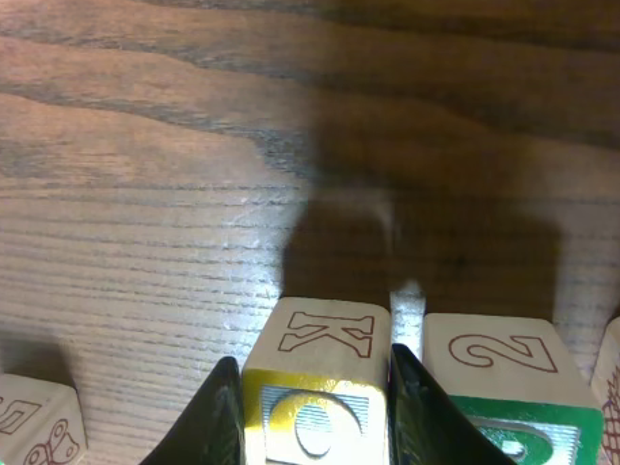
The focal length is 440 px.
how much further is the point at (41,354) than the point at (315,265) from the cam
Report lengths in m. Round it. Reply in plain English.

The gap is 0.03 m.

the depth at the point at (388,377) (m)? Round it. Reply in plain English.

It's 0.09 m away.

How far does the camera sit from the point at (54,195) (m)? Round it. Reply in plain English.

About 0.12 m from the camera.

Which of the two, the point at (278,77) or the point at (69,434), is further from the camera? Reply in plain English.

The point at (69,434) is more distant.

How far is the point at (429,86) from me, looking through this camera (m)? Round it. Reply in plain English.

Looks like 0.09 m.

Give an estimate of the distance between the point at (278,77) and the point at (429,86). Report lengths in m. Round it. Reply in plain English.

Approximately 0.03 m.

